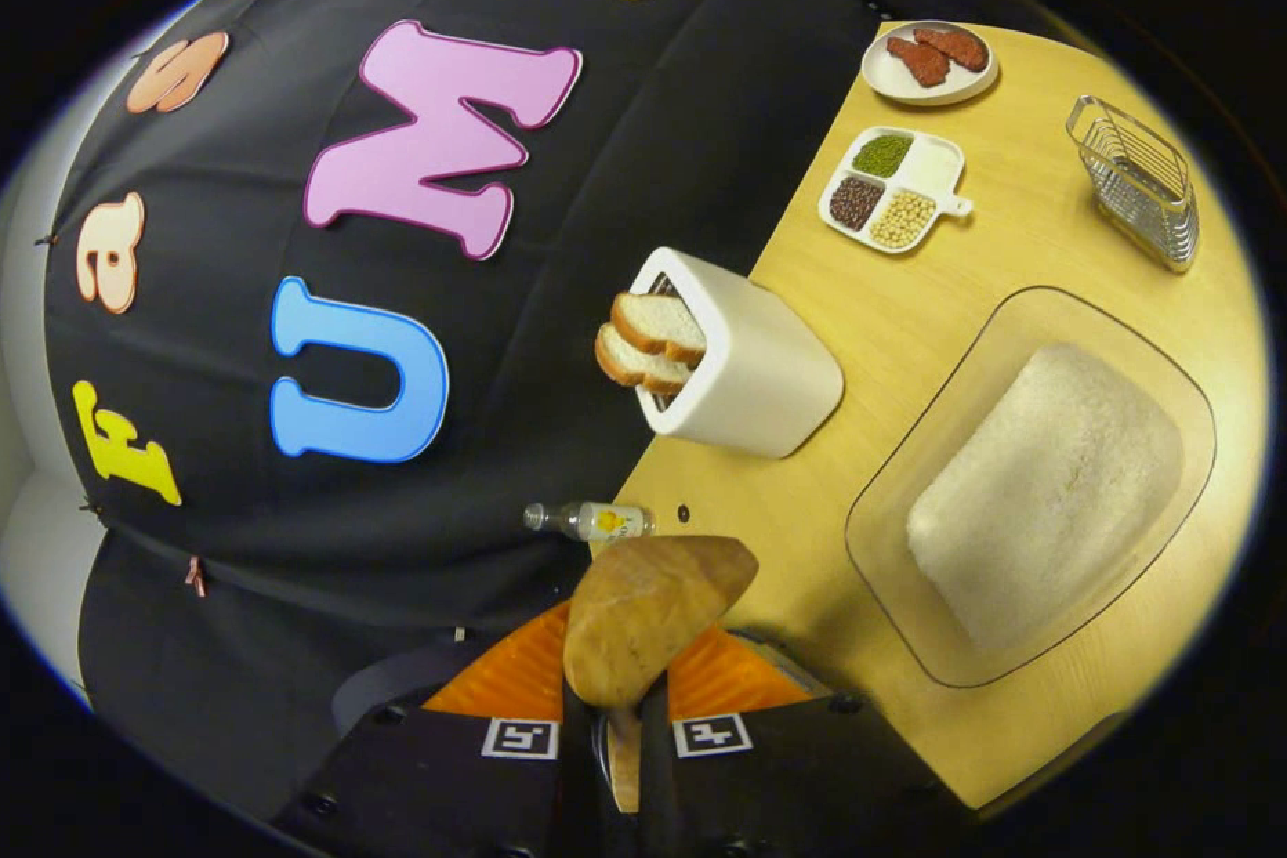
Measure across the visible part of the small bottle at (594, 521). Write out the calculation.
Actual span ≈ 19.5 cm
Edge pixels: (524, 521), (651, 521)
Span in pixels = 651 - 524 = 127 px
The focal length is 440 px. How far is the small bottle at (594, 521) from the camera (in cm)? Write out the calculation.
Depth = focal length × actual span / span in pixels = 440 × 19.5 / 127 = 67.6 cm
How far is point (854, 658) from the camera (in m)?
0.29
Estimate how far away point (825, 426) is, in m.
0.41
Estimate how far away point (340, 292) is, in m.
0.53
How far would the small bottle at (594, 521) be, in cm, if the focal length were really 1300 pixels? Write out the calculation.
Depth = focal length × actual span / span in pixels = 1300 × 19.5 / 127 = 199.6 cm
